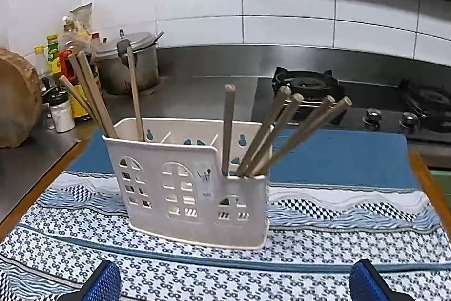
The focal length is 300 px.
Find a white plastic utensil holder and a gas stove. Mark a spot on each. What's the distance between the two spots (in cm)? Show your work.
White plastic utensil holder: at (175, 190), depth ≈ 33.8 cm
Gas stove: at (438, 109), depth ≈ 74.6 cm
Gap in the image plane ≈ 73.2 cm
Depth gap = 74.6 - 33.8 = 40.8 cm
Total distance = √(gap in the image plane² + depth gap²) = √(73.2² + 40.8²) = 83.8 cm
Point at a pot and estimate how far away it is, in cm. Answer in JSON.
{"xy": [112, 74], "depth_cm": 89.3}
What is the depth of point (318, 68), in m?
1.00
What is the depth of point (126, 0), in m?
0.95
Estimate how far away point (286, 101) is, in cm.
21.4
